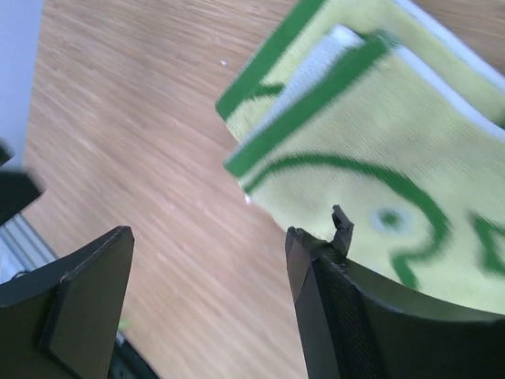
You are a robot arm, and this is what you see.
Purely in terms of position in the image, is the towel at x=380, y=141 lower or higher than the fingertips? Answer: Higher
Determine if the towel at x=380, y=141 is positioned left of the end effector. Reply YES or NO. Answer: NO
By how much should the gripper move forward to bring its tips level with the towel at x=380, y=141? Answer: Around 64 mm
